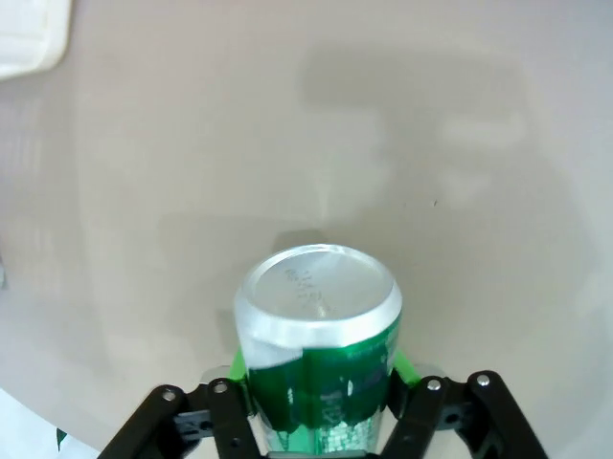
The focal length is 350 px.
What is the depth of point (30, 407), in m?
0.27
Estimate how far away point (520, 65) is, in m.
0.10
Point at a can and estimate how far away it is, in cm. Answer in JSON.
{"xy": [318, 308], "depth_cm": 9.4}
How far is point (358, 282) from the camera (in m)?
0.10
